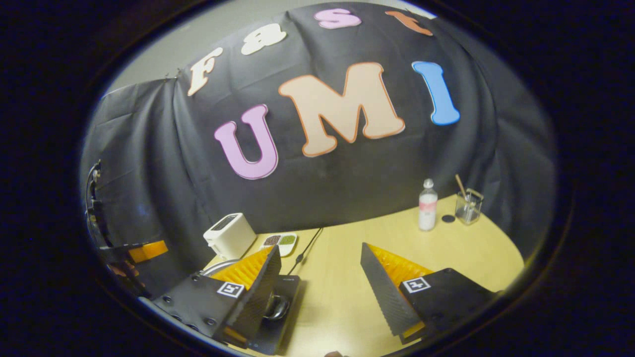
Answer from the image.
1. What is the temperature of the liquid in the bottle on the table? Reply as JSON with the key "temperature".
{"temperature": "can't tell from the photo"}
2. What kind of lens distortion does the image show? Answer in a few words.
Strong fisheye distortion
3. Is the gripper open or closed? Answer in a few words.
Open
4. The little dark disc @ 448,218 closer than 300 millimeters to the lens? Format: JSON
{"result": false}
